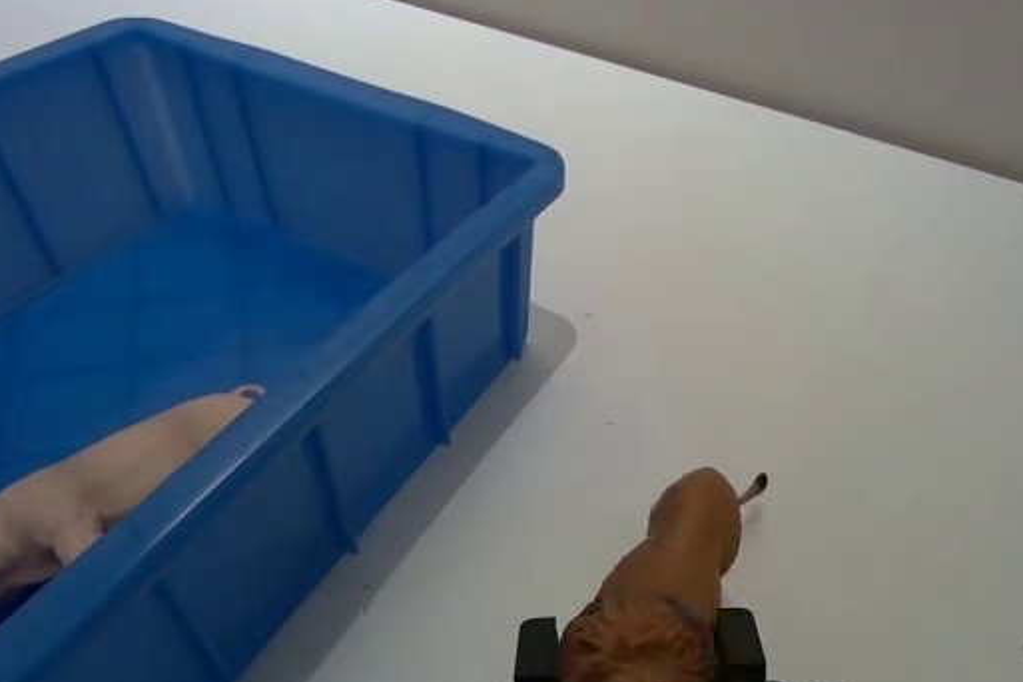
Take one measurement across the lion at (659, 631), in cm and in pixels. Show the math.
True span ≈ 2.8 cm
Opposite edges: (579, 612), (713, 644)
Span in the image = √((713 - 579)² + (644 - 612)²) = 138 px
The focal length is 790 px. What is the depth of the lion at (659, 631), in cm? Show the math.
Distance from the camera = focal length × true span / span in the image = 790 × 2.8 / 138 = 16.0 cm
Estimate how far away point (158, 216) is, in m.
0.31
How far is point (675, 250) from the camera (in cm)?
33.9
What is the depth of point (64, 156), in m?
0.27
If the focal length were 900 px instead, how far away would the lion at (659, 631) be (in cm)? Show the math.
Distance from the camera = focal length × true span / span in the image = 900 × 2.8 / 138 = 18.3 cm
